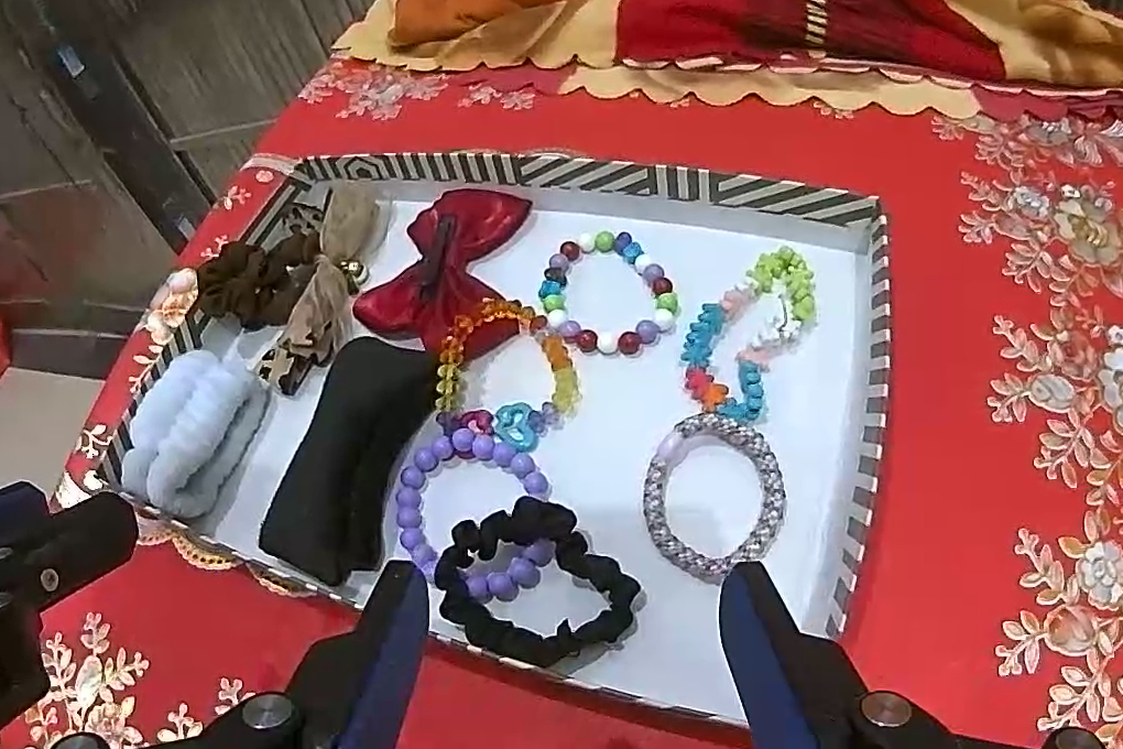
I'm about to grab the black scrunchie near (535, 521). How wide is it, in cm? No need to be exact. around 6 centimetres
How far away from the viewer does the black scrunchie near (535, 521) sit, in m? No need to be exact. around 0.24 metres
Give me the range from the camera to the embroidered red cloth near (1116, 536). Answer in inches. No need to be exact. around 8 inches
